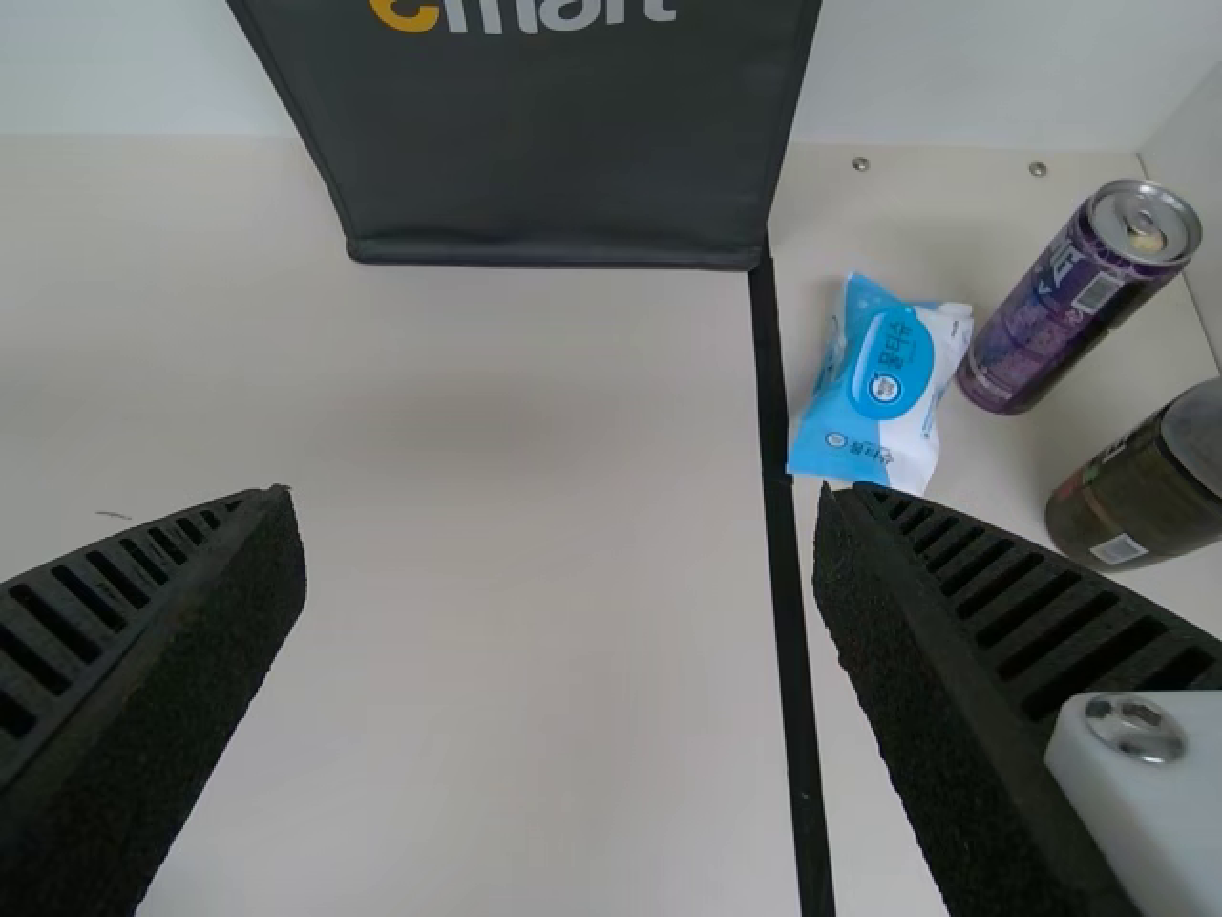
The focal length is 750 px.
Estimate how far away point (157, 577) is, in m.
0.089
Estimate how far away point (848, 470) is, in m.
0.453
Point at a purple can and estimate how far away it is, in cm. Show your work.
Location: (1070, 306)
Opposite edges: (1036, 259), (1108, 330)
Apparent size = √((1108 − 1036)² + (330 − 259)²) = 101 px
Actual size ≈ 5.5 cm
Distance from the camera = focal length × actual size / apparent size = 750 × 5.5 / 101 = 40.8 cm
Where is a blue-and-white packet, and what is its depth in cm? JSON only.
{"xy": [879, 381], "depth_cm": 44.5}
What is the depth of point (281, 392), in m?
0.500
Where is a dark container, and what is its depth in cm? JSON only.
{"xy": [1144, 488], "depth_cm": 37.9}
